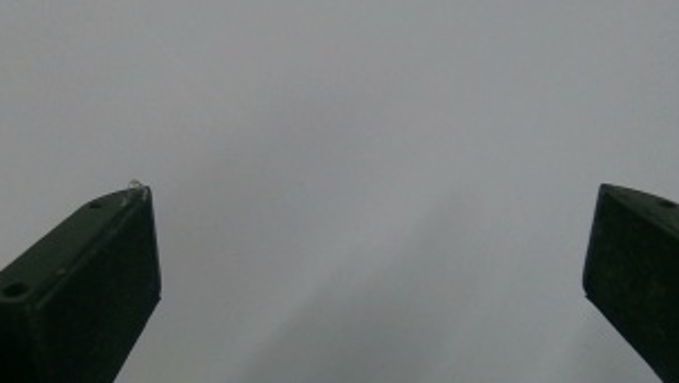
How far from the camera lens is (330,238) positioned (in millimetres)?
159

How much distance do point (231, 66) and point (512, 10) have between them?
12.3cm

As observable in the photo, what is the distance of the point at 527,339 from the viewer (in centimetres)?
13.7

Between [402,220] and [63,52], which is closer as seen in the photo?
[402,220]

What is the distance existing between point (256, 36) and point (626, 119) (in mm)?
151

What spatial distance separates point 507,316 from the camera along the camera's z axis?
5.55 inches

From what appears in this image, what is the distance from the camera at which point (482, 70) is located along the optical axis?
19.3 cm

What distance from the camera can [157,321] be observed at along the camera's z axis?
148mm

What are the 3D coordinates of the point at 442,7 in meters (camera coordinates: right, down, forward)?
(0.045, -0.081, 0.214)

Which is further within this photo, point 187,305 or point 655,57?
point 655,57

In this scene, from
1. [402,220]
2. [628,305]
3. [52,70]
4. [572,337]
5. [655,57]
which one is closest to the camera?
[628,305]

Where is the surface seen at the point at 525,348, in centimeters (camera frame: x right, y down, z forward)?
(5.1, 4.3, 13.6)

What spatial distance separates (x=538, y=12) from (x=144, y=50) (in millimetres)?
174

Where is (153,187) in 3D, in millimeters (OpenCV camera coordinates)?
(-68, -2, 175)

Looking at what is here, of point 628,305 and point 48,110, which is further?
point 48,110

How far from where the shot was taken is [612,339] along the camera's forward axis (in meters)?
0.136

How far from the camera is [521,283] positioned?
0.146 metres

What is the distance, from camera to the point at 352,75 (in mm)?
197

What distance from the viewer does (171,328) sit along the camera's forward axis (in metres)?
0.146

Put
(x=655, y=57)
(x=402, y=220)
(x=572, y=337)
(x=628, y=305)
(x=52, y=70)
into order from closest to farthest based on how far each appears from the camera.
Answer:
(x=628, y=305) → (x=572, y=337) → (x=402, y=220) → (x=655, y=57) → (x=52, y=70)

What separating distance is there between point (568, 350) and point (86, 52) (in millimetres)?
226

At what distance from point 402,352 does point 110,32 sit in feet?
0.643

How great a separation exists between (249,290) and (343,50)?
0.359 ft
